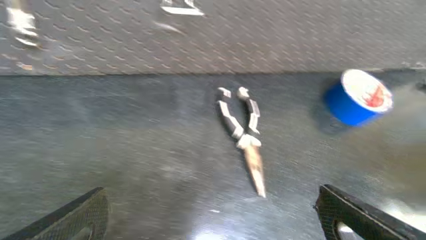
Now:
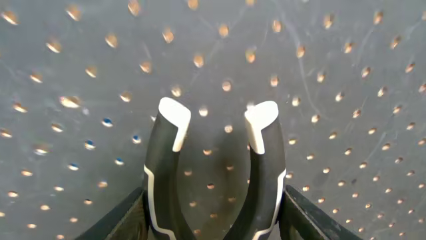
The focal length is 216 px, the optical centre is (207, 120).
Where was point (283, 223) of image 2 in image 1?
on the gripper
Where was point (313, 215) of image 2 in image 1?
on the gripper
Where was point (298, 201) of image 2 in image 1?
on the gripper
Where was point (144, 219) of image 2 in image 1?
on the gripper
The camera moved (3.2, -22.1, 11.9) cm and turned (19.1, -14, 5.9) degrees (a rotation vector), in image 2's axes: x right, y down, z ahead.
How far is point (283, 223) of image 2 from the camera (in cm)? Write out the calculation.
Same point in image 1: it moves with the camera, so can't triangulate
Estimated depth ≈ 8.6 cm
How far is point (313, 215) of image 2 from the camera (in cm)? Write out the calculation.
Same point in image 1: it moves with the camera, so can't triangulate
Estimated depth ≈ 7.0 cm
